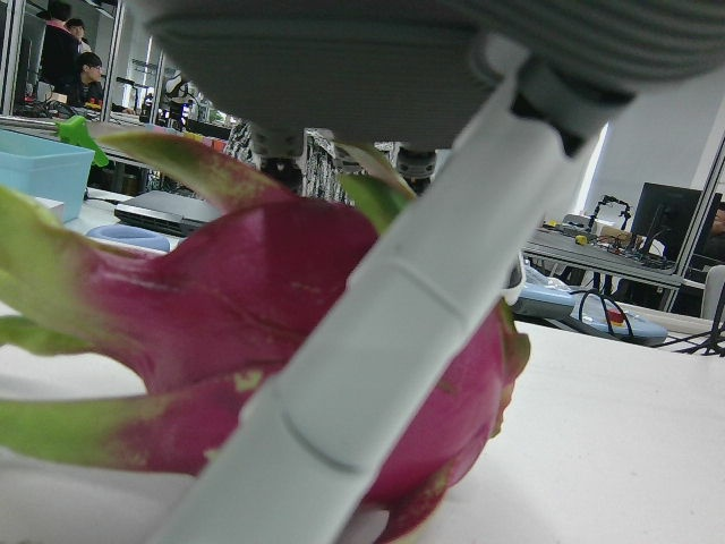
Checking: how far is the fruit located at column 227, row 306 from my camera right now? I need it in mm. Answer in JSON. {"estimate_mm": 116}
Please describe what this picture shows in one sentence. A dragon fruit rests on a white surface beneath part of a robotic device, with a cluttered workspace and several people in the background.
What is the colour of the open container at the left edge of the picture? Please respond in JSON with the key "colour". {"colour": "light blue"}
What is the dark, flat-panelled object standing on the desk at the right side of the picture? It is a computer monitor.
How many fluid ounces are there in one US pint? 16 US fluid ounces
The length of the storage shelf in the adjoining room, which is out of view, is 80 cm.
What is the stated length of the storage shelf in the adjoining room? 80 cm
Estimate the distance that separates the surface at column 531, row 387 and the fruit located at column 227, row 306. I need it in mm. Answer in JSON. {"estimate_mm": 266}
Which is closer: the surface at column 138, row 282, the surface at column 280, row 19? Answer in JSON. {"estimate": "surface at column 280, row 19"}
